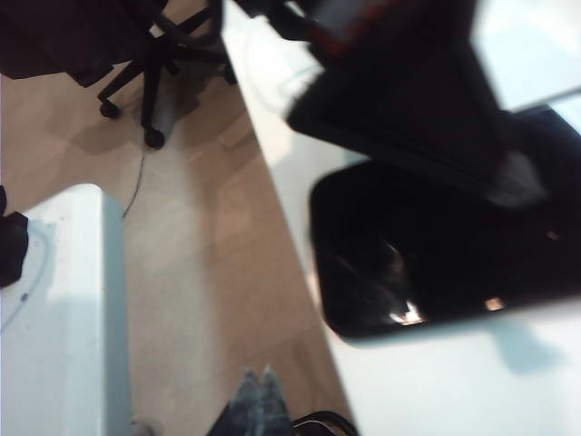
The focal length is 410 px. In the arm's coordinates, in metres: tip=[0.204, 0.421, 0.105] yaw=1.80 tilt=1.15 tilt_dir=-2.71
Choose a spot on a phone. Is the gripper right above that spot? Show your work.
Phone: pixel (437, 263)
Where the gripper would land: (352, 415)
Gap right in the picture ≈ 0.038 m
Gap up in the picture ≈ 0.054 m
Picture right, in the arm's axes = (cos(yaw), sin(yaw)) = (cos(1.80), sin(1.80)) = (-0.227, 0.974)
Picture up, in the arm's axes = (-sin(yaw), cos(yaw)) = (-0.974, -0.227)
Move = gap right * picture right + gap up * picture up = 0.038 * (-0.227, 0.974) + 0.054 * (-0.974, -0.227) = (-0.061, 0.025) m
Goal = tip + move = (0.204, 0.421) + (-0.061, 0.025) = (0.143, 0.446) m
Distance to move = sqrt((-0.061)^2 + 0.025^2) = 0.066 m
Lined up (within 0.02 m)? 0.066 >= 0.02, so no
